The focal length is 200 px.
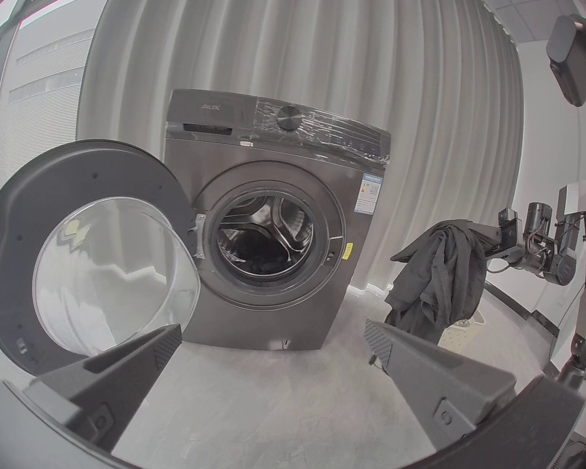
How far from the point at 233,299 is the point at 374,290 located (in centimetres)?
104.8

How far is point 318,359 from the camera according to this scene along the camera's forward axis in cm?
72.0

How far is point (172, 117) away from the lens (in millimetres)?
352

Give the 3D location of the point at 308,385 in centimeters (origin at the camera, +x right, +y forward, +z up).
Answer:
(7.0, 60.5, -54.0)

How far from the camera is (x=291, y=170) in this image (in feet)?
1.541

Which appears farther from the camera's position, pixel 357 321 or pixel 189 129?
pixel 357 321

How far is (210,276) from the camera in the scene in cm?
54.0

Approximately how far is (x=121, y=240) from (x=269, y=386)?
64.1cm

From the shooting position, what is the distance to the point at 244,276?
2.011ft

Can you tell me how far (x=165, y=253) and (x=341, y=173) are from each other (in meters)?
0.448

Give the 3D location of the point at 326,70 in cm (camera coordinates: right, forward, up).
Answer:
(17.9, 75.5, 77.4)

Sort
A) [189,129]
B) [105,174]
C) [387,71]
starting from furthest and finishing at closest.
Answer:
[387,71] > [189,129] > [105,174]

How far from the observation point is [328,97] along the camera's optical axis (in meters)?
0.813

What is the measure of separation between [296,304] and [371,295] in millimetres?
838

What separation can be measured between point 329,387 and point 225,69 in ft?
4.375

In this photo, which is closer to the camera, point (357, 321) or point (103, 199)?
point (103, 199)

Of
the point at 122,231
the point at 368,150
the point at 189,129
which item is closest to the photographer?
the point at 122,231

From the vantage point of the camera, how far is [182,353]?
0.581 m

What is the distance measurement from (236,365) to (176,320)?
410 mm

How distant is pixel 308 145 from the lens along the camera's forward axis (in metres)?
0.443

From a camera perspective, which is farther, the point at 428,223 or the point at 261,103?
the point at 428,223

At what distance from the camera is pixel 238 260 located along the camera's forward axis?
78.4 centimetres

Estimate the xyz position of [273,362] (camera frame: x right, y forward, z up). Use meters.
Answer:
(-0.064, 0.663, -0.488)
